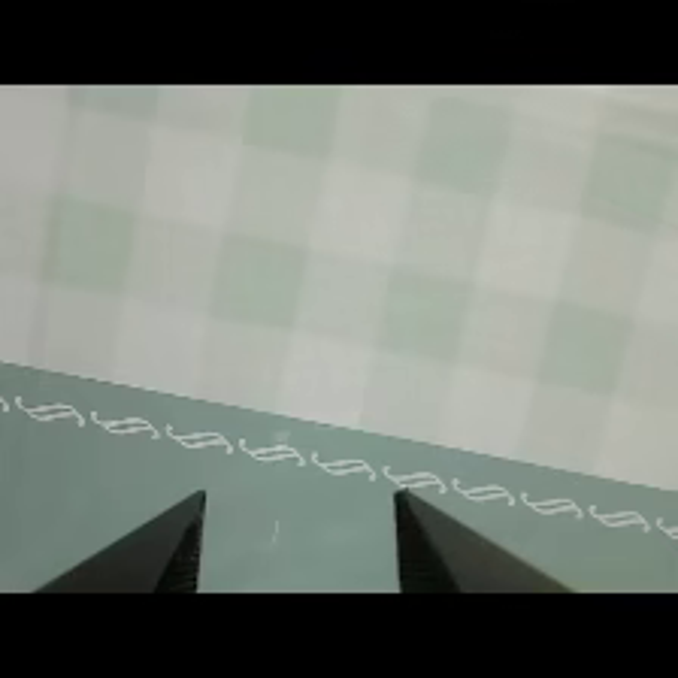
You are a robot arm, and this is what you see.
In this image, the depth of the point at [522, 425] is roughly 33.8 centimetres.
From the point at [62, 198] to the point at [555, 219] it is 22.7 centimetres.
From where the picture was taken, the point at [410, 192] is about 31.9 centimetres away.
